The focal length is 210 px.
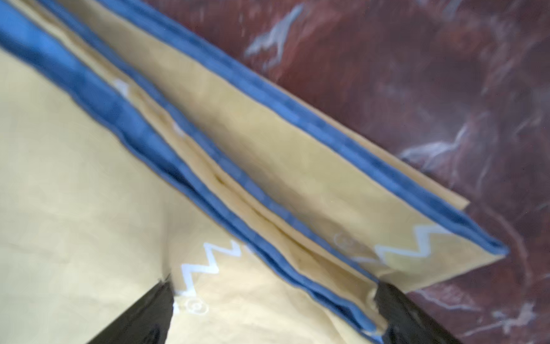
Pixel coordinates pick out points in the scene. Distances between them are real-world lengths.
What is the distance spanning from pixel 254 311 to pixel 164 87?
0.10m

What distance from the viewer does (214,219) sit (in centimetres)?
8.5

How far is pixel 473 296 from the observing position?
10.0 cm

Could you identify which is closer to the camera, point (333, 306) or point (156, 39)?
point (156, 39)

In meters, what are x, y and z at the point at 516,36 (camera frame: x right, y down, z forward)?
(0.074, -0.039, 0.064)

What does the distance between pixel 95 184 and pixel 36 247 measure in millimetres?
47

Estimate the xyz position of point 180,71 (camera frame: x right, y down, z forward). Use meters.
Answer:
(-0.033, -0.033, 0.073)

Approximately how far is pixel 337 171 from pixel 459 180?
48mm

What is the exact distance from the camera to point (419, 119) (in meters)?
0.07

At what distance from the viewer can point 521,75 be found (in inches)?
2.67

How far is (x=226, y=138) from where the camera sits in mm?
79

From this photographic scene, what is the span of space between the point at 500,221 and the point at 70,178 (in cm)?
17.4

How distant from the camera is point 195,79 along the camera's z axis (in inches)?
2.90

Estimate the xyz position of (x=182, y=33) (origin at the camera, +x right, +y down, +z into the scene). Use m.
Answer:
(-0.031, -0.043, 0.070)

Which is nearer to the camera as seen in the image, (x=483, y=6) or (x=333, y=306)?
(x=483, y=6)

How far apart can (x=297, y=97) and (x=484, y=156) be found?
0.07 meters

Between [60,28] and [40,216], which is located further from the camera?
[40,216]

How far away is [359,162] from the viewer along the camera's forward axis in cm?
7.6

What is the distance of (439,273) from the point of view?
0.09m

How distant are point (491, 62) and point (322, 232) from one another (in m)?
0.08

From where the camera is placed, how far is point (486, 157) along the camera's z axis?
77 mm
